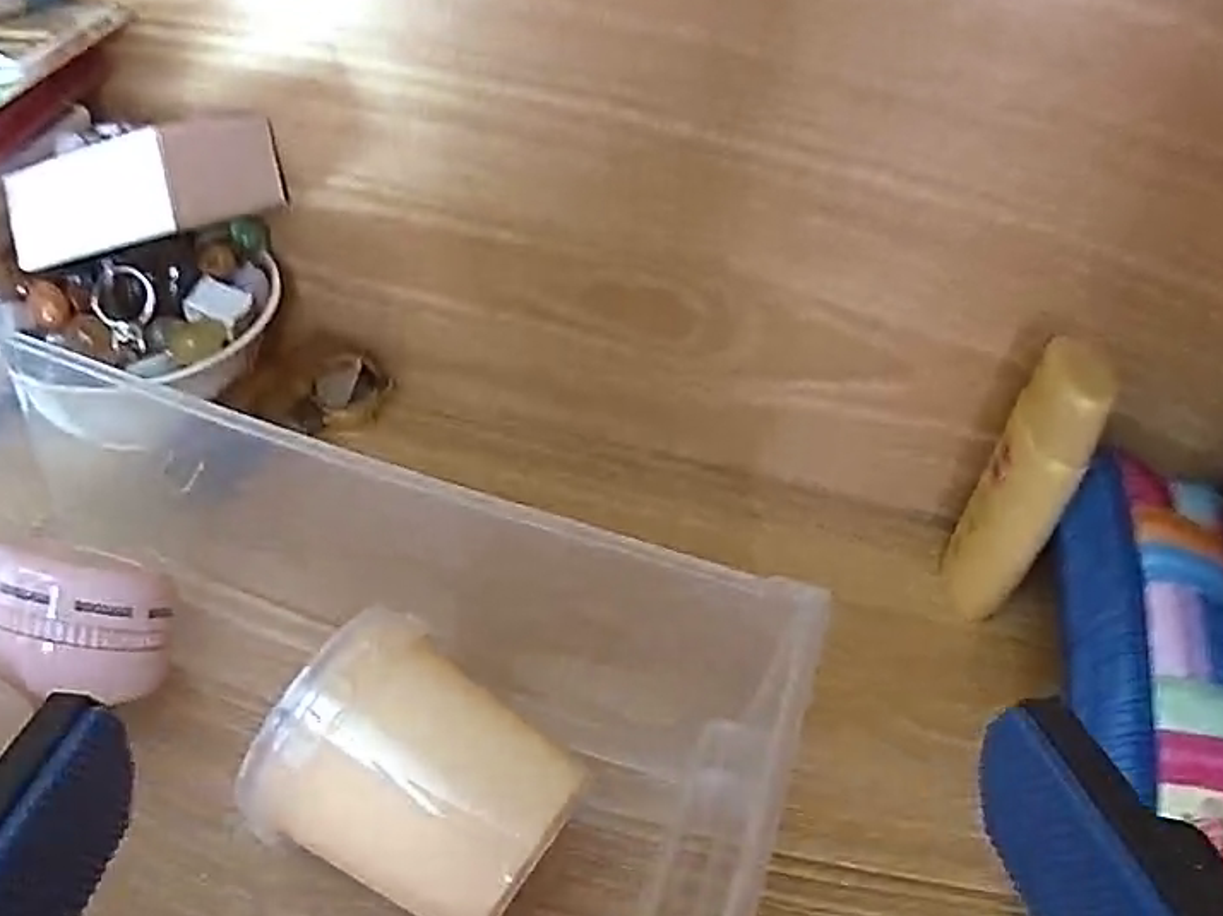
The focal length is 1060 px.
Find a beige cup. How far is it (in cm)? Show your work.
Pixel: (411, 790)
Endpoints: (286, 692), (537, 864)
Apparent size = sqrt((537 - 286)**2 + (864 - 692)**2) = 304 px
Physical size ~ 6.7 cm
Depth = focal length * physical size / apparent size = 1060 * 6.7 / 304 = 23.4 cm
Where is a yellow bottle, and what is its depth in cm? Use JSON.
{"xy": [1032, 480], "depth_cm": 31.1}
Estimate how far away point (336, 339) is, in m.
0.412
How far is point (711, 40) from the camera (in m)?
0.311
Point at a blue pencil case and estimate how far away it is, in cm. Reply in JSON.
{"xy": [1169, 654], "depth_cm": 26.0}
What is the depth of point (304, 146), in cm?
37.0
